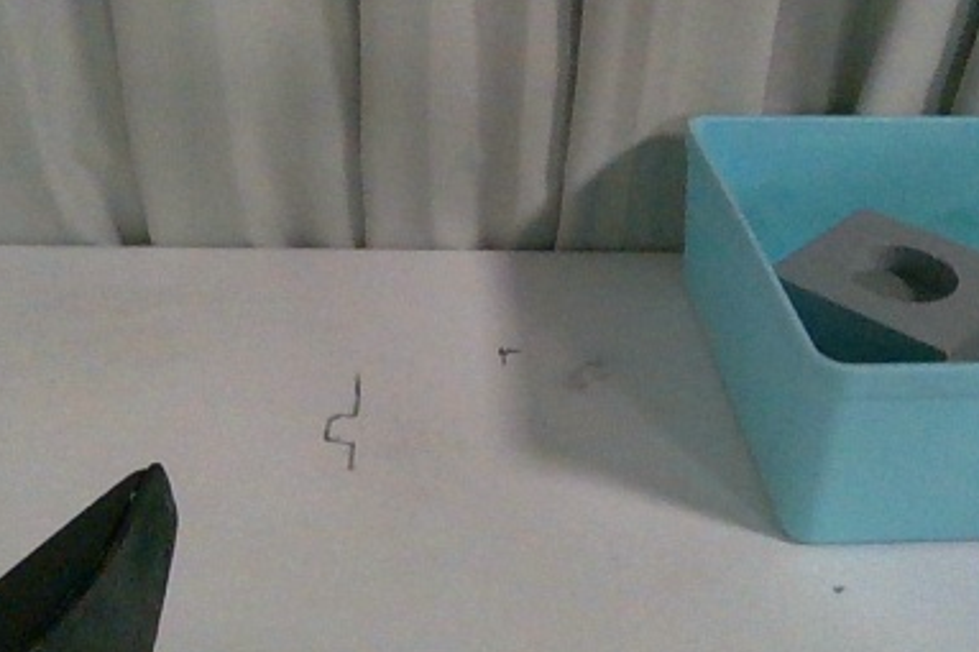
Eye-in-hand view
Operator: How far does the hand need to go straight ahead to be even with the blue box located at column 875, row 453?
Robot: That'd be 24 centimeters.
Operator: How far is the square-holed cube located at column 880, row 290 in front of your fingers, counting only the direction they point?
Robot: The square-holed cube located at column 880, row 290 is 32 centimeters ahead.
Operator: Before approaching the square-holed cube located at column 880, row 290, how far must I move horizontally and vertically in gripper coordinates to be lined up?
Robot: Shift 18 centimeters to the right and 17 centimeters down.
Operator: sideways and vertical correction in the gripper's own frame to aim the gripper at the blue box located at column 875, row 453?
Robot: To center the blue box located at column 875, row 453 on the tool axis, the gripper moves 15 centimeters to the right and 20 centimeters down.
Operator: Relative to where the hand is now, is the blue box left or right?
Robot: Right, as far as I can tell.
